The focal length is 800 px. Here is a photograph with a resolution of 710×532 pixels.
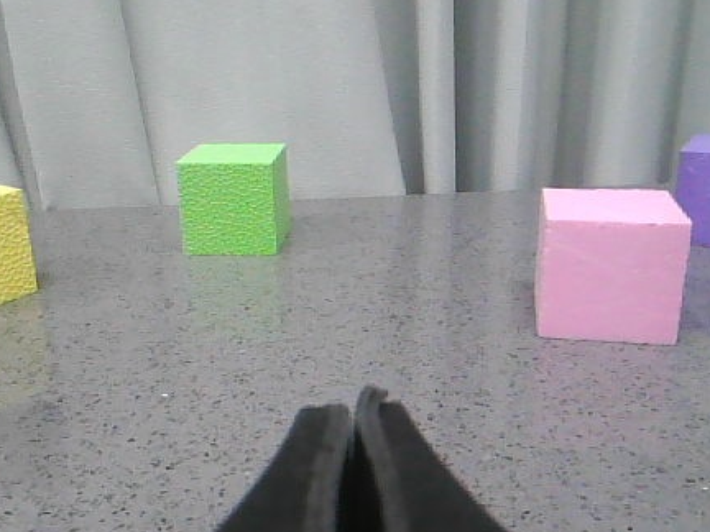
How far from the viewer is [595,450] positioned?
0.968 feet

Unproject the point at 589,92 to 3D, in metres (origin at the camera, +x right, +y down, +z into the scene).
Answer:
(0.196, -0.145, 0.680)

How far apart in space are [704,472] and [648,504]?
0.104ft

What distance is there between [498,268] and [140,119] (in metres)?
0.308

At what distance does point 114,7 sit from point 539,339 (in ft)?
1.321

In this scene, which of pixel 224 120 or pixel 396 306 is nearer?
pixel 396 306

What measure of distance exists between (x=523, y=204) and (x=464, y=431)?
0.343 metres

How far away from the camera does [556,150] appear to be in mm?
698

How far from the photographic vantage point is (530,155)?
680 mm

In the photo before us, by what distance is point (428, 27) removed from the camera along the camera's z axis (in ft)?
2.042

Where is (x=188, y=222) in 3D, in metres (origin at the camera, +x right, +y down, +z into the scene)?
(-0.105, -0.027, 0.507)

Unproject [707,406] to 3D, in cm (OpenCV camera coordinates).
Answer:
(14.1, 5.6, 32.5)

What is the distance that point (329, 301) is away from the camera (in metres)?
0.437

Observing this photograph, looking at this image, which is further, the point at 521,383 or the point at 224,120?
the point at 224,120

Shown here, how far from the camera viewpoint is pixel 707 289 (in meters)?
0.444

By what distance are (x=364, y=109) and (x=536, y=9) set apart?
0.156 metres

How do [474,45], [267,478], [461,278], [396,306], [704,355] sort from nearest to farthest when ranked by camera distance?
[267,478]
[704,355]
[396,306]
[461,278]
[474,45]

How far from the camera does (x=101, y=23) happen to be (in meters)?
0.590

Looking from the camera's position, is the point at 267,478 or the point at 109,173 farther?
the point at 109,173

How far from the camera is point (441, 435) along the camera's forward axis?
0.306 metres

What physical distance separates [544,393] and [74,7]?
443 millimetres

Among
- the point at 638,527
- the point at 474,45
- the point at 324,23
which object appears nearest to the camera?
the point at 638,527

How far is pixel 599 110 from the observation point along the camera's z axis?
671 millimetres
